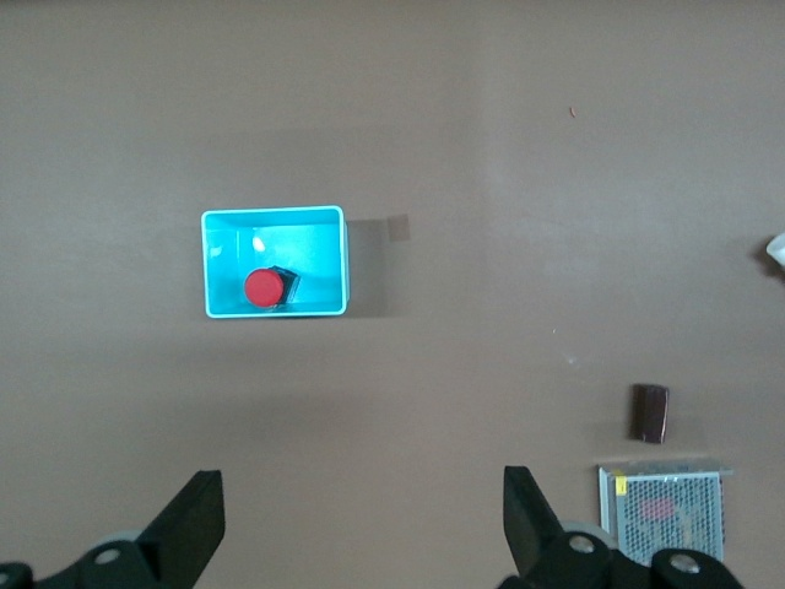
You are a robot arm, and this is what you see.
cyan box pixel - <342, 264>
